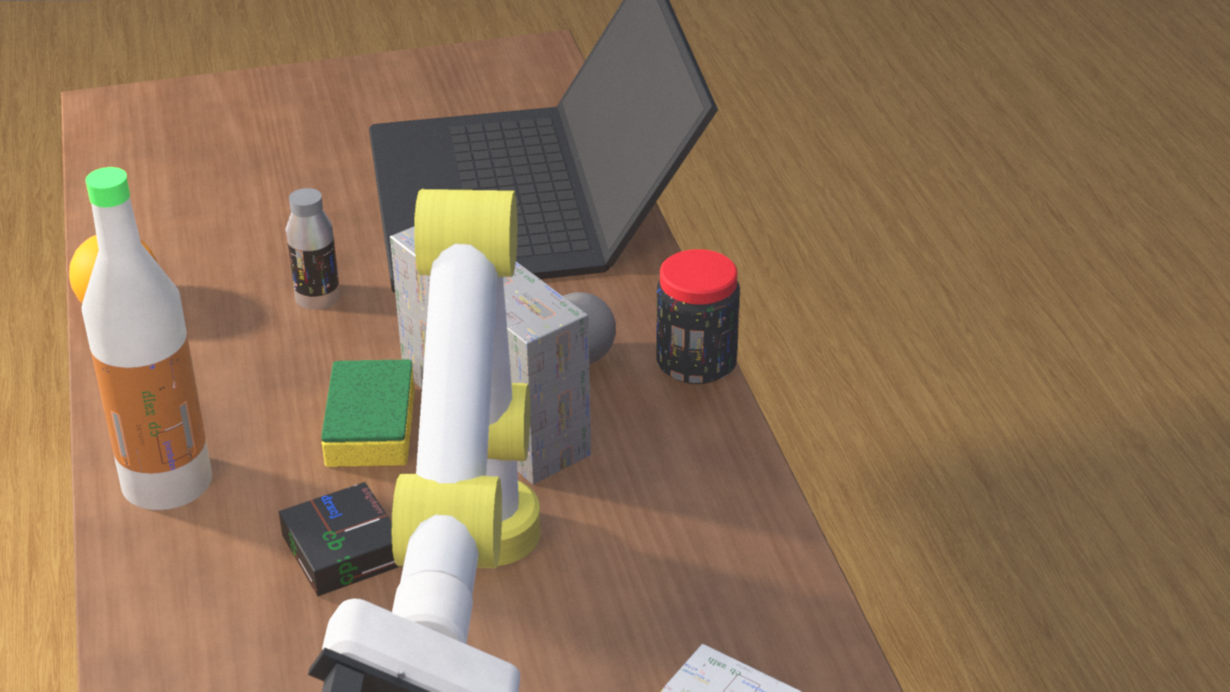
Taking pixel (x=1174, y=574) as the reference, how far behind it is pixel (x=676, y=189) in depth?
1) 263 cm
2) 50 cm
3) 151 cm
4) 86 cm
4
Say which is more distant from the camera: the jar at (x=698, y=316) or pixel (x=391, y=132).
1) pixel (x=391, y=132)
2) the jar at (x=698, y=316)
1
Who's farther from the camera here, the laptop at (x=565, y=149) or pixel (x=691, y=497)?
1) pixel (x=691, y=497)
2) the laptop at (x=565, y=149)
2
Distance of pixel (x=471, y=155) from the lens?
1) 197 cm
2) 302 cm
1
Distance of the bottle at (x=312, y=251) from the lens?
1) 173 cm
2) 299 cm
1
